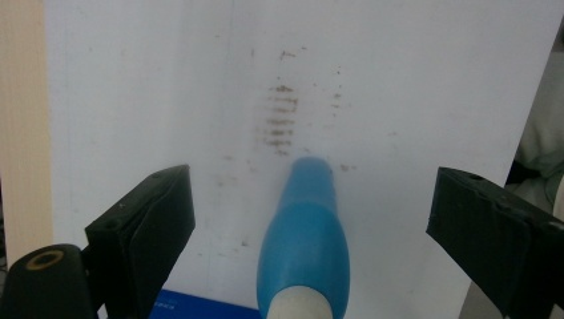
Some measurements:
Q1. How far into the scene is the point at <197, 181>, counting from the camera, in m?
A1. 0.326 metres

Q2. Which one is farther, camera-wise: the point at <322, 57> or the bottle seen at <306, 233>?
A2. the point at <322, 57>

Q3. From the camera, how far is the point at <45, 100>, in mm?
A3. 325 millimetres

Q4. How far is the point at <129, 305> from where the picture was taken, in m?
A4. 0.065 metres

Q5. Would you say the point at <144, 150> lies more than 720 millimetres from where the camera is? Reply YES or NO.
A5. NO

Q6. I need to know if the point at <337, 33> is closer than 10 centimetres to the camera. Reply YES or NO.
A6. NO

